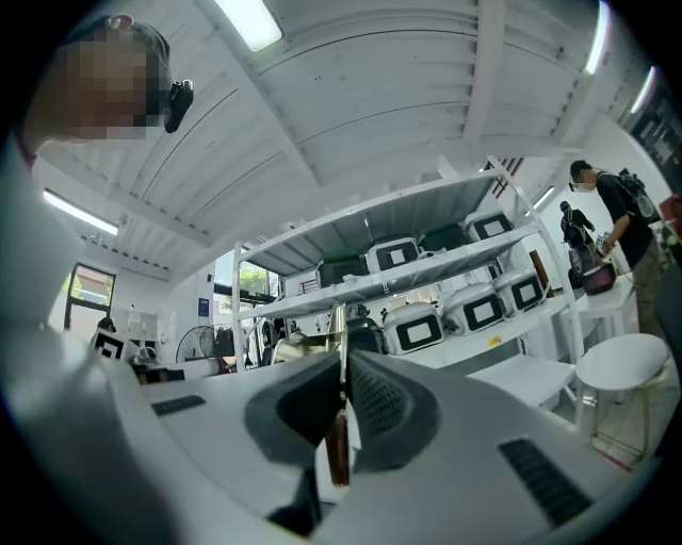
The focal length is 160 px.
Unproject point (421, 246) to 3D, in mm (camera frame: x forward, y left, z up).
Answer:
(881, -434, 145)

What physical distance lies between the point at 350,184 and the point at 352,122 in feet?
2.096

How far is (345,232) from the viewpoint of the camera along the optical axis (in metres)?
1.107

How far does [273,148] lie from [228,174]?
0.574m

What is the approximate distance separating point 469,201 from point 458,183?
1.037ft

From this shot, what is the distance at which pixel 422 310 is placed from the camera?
2.713 ft

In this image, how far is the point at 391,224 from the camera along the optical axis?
110.6 cm

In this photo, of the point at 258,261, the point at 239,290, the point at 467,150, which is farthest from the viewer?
the point at 467,150

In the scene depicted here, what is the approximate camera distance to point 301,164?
1.332m

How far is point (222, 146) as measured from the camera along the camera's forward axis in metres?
1.039

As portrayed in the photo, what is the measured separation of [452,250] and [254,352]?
5.349m

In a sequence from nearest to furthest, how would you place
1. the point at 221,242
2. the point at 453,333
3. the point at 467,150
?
the point at 453,333, the point at 467,150, the point at 221,242

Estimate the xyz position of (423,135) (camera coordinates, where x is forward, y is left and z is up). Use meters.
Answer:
(1.383, -0.862, 1.532)

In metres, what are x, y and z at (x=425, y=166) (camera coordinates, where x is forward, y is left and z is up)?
(1.510, -0.885, 1.181)

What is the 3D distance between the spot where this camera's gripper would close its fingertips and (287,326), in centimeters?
149.3

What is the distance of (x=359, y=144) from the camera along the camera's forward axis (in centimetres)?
143.4

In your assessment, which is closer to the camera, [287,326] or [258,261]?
[258,261]

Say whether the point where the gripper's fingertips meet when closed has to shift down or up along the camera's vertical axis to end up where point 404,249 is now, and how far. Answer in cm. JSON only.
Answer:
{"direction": "up", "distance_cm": 17.8}

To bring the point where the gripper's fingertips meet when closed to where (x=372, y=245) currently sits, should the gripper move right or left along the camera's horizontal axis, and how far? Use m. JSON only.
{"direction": "right", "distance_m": 0.162}

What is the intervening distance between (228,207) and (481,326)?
2.712 m

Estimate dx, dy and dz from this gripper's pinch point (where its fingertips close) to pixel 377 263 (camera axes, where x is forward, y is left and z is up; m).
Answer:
(0.790, -0.181, 0.097)

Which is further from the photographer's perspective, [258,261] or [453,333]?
[258,261]

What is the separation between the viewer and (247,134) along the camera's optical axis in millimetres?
1042

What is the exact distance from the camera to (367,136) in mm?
1363

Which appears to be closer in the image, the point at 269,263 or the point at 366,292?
the point at 366,292

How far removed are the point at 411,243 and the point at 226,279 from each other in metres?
5.106

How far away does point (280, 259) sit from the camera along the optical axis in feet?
4.052
